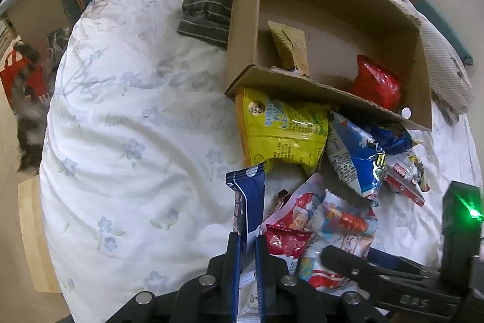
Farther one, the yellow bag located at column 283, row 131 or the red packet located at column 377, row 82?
red packet
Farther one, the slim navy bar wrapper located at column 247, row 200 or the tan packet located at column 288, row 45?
tan packet
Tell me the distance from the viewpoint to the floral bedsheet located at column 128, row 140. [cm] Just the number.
17.2
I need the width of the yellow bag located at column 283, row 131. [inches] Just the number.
3.3
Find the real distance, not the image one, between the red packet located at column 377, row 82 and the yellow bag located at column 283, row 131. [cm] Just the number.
17.2
